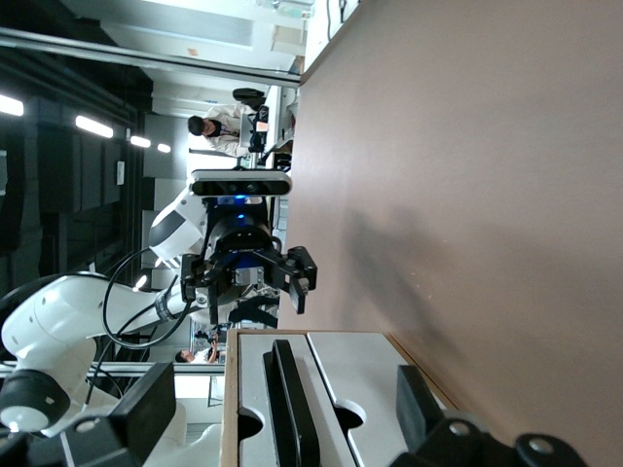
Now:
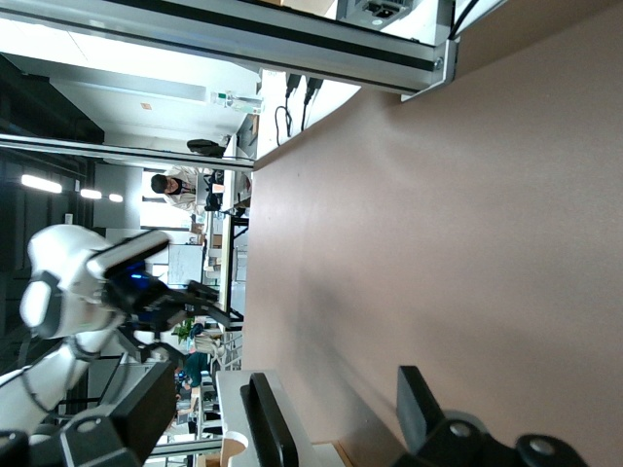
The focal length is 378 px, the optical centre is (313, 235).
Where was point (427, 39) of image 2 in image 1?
out of view
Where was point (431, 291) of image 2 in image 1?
[551, 81]
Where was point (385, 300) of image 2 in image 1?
[469, 136]
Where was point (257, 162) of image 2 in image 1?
[304, 75]
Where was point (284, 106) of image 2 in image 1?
out of view
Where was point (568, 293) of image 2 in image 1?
out of view
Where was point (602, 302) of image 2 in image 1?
out of view
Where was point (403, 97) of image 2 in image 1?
out of view
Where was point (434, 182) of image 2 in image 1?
out of view
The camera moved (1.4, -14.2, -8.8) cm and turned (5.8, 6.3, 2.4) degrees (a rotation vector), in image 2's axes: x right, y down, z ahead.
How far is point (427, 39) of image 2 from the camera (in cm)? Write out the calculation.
In image 1: out of view, so can't triangulate
Depth ≈ 39.8 cm
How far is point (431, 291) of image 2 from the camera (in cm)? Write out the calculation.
In image 1: (551, 81)
Lens distortion: small
With the camera's turn undone = (551, 81) rotated by (-5.8, -6.3, -2.4) degrees = (484, 123)
Shift in y = 123 - 291 = -168 px
Pixels from centre = 123 - 235 = -112 px
Depth = (focal length * move down - pixels from centre * move ahead) / shift = (378 * (-14.2) - (-112) * (-8.8)) / (-168) = (-5367.6 - 985.6) / (-168) = -6353.2 / (-168) = 37.8 cm
